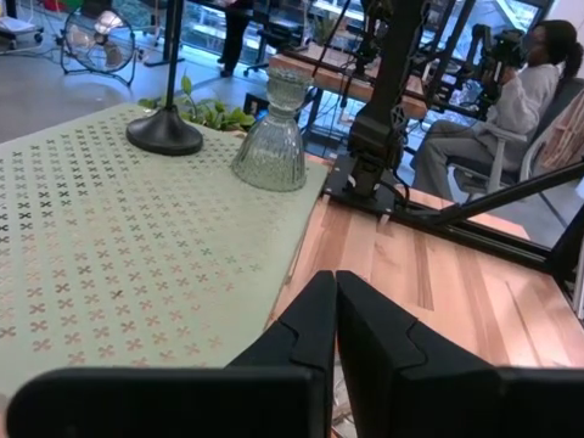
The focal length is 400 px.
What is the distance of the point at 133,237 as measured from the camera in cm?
24.2

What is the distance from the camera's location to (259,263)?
0.25 meters

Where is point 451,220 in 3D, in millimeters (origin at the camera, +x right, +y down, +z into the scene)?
(288, 3, 701)

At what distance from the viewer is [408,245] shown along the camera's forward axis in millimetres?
646

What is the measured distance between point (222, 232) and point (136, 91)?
383.5 cm

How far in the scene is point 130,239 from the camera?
0.24m

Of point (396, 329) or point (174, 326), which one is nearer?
point (396, 329)

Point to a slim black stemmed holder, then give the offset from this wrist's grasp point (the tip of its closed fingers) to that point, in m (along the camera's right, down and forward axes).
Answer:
(164, 127), offset (-0.128, -0.104, 0.252)

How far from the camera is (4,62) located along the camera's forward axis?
352.7cm

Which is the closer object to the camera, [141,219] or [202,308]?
[202,308]

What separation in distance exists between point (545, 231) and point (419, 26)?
3.05 metres

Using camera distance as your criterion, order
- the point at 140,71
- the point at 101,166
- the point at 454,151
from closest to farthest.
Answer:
the point at 101,166 → the point at 454,151 → the point at 140,71

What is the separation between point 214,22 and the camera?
445.0 centimetres

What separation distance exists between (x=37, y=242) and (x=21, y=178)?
75 millimetres

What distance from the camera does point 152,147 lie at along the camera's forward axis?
0.35 meters

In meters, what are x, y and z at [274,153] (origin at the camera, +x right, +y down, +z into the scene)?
(-0.015, -0.056, 0.339)

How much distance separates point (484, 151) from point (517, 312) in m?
1.88

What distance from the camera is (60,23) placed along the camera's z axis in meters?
4.13
